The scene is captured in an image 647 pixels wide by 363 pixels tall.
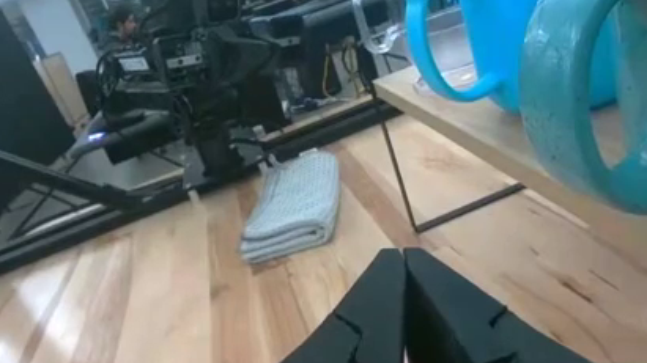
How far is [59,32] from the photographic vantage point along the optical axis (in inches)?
156.40

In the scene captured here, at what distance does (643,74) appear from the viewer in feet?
0.420

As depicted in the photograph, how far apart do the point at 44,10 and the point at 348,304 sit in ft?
15.019

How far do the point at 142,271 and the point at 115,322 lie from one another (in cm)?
9.5

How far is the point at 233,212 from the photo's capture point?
26.00 inches

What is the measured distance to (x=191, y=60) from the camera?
1.931ft

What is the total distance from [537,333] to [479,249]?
1.192 ft

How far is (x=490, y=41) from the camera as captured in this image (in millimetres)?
225

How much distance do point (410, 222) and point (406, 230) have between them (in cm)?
1.5

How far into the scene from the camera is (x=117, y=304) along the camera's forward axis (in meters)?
0.545

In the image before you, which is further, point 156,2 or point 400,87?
point 156,2

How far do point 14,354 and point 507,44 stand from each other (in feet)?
1.766

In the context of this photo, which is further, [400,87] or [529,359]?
[400,87]

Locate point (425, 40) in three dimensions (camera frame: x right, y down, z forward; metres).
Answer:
(0.044, -0.061, 0.218)

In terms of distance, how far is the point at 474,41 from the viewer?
0.231m

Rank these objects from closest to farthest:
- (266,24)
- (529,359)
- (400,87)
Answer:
(529,359) < (400,87) < (266,24)

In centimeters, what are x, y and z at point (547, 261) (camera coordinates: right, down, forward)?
(16.6, 6.0, 37.3)

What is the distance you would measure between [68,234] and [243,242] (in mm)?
365

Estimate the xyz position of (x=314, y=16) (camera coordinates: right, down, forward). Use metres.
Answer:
(-0.020, -0.358, 1.111)

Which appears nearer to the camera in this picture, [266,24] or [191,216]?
[266,24]

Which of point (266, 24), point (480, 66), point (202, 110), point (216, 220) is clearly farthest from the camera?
point (202, 110)

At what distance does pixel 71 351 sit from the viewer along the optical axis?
0.487m

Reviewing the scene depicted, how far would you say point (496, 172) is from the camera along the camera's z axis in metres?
0.522
